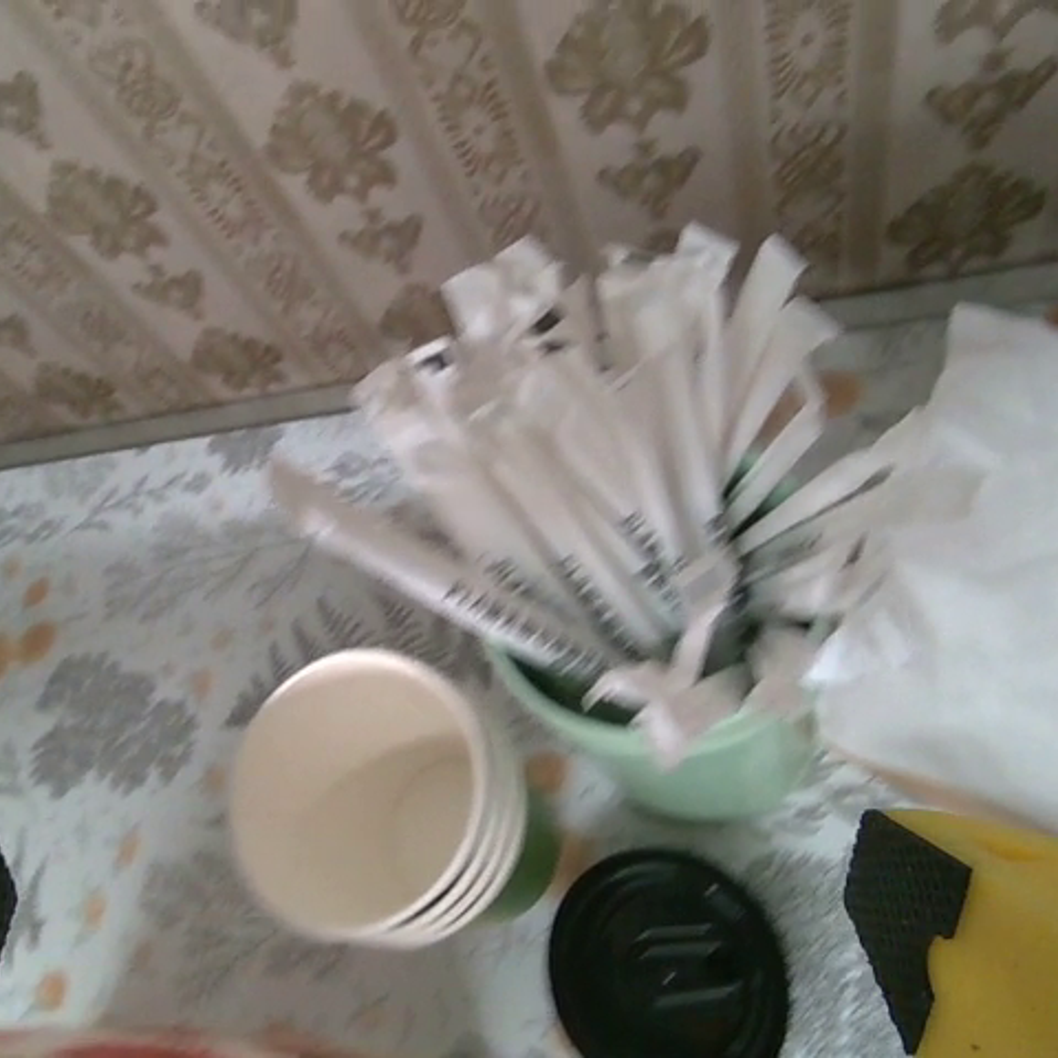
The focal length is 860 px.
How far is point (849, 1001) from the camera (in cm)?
32.3
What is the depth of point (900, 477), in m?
0.19
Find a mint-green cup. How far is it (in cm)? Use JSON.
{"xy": [750, 761], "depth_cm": 27.6}
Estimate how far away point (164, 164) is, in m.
0.44
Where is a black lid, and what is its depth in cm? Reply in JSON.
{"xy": [666, 964], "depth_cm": 33.4}
